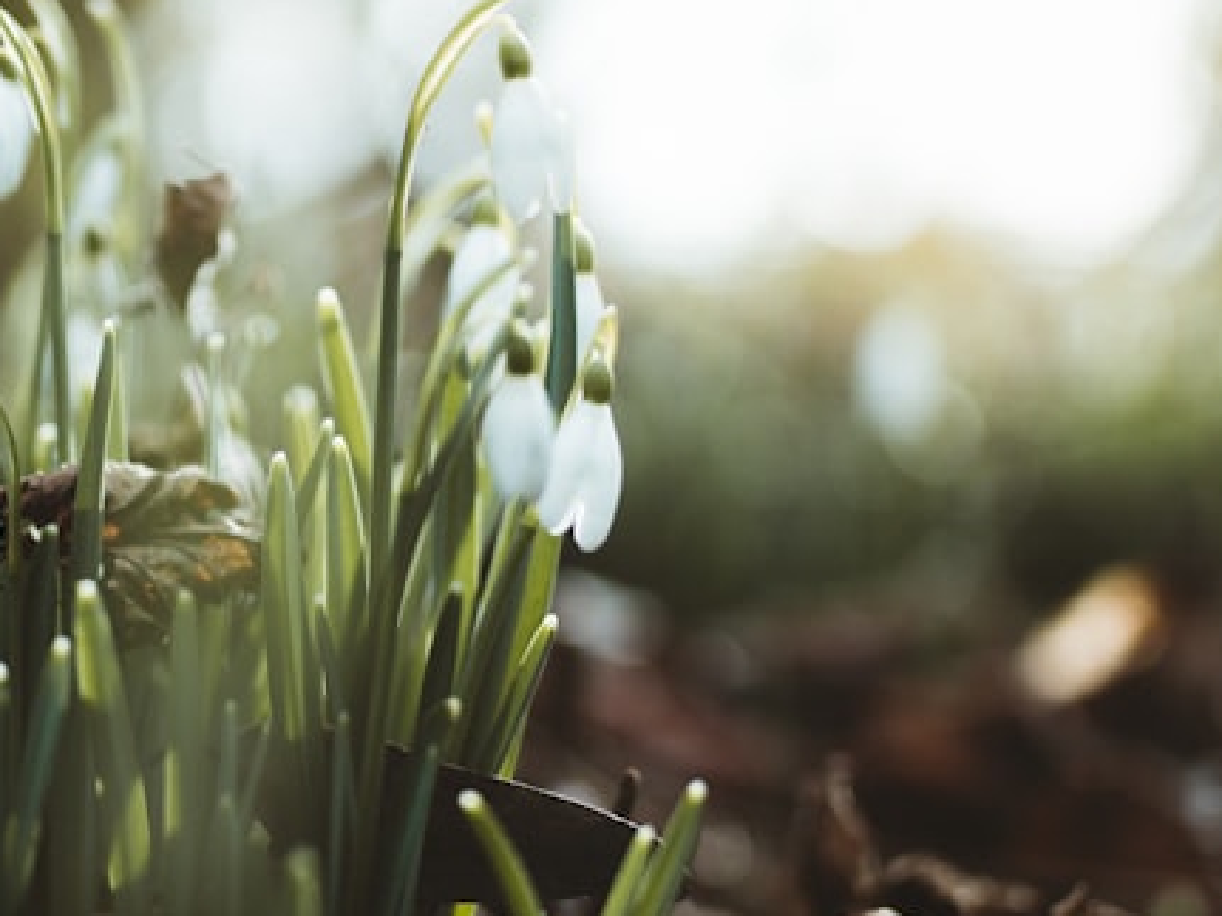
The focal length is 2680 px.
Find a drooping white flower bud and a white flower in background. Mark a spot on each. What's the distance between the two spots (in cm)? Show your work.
Drooping white flower bud: at (585, 463), depth ≈ 31.0 cm
White flower in background: at (528, 137), depth ≈ 32.8 cm
Offset across the image ≈ 4.0 cm
Depth offset = 32.8 − 31.0 = 1.8 cm
Total distance = √(offset across the image² + depth offset²) = √(4.0² + 1.8²) = 4.4 cm
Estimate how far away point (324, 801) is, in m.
0.324
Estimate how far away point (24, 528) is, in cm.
32.6
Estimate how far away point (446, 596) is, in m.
0.318
